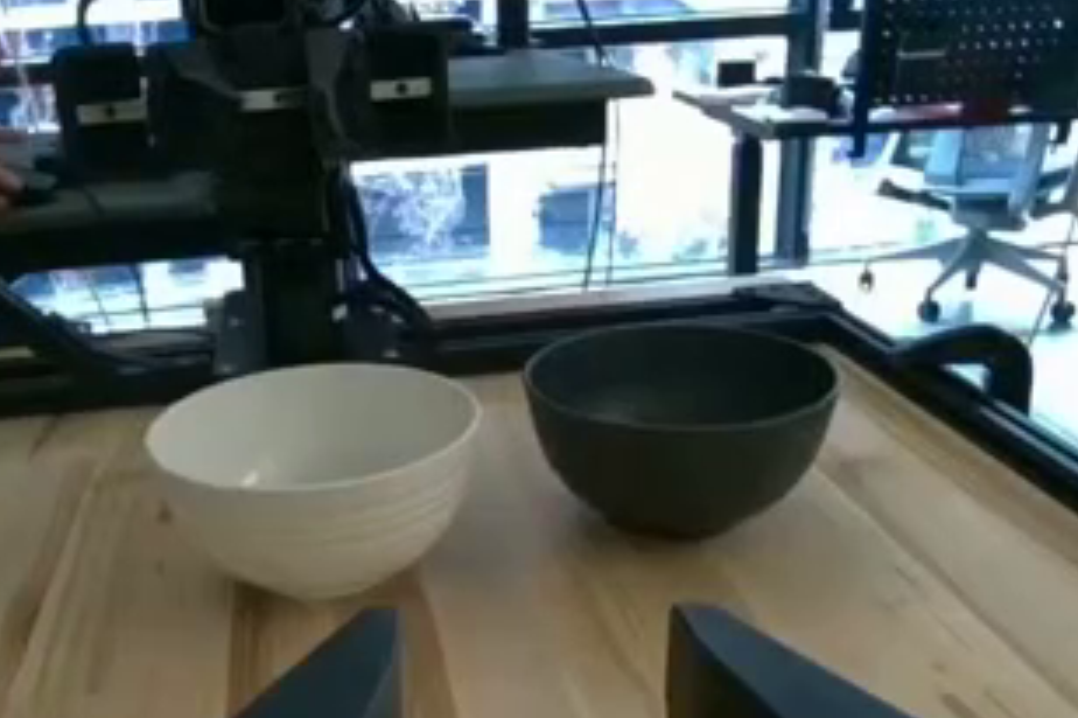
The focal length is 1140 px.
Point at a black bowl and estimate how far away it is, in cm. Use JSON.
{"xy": [635, 439], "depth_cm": 50.1}
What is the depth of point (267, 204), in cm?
71.2
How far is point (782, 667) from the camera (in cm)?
9.0
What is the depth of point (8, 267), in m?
1.091
